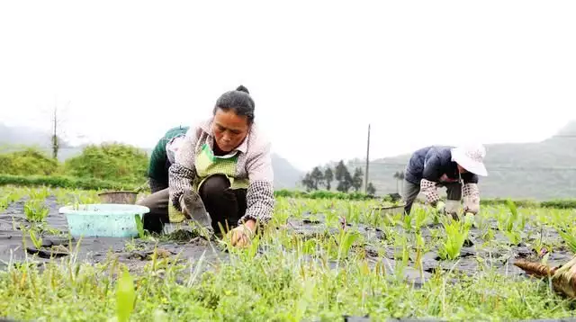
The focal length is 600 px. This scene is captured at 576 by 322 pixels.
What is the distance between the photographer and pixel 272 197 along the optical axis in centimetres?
330

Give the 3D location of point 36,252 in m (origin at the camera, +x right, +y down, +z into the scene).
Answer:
(-1.20, 0.44, 2.86)

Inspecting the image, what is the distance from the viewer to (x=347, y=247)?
8.63 feet

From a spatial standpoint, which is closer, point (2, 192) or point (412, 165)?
point (412, 165)

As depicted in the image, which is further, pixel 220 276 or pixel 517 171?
pixel 517 171

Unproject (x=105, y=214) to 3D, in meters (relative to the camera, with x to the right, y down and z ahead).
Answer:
(-1.04, 0.31, 3.41)

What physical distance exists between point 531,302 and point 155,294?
128 cm

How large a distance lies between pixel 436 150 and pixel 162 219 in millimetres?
2968

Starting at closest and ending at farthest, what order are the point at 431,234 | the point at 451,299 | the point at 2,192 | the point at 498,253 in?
the point at 451,299 < the point at 498,253 < the point at 431,234 < the point at 2,192

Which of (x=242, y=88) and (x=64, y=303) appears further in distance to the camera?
(x=242, y=88)

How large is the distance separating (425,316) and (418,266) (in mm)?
717

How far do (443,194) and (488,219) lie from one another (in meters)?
12.6

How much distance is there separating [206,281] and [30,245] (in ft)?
4.43

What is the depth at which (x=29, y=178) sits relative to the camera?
566 inches

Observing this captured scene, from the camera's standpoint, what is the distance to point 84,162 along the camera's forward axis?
16547 millimetres

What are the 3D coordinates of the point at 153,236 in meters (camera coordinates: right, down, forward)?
(-0.83, 0.46, 3.67)

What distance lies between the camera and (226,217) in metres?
3.68

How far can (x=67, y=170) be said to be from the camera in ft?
55.6

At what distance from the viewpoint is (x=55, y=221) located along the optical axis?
4.85 meters

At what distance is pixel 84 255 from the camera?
9.39 ft

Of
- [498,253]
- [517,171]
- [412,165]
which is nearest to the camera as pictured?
[498,253]

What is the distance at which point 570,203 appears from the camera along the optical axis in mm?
14992

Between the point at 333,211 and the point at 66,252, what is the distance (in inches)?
119
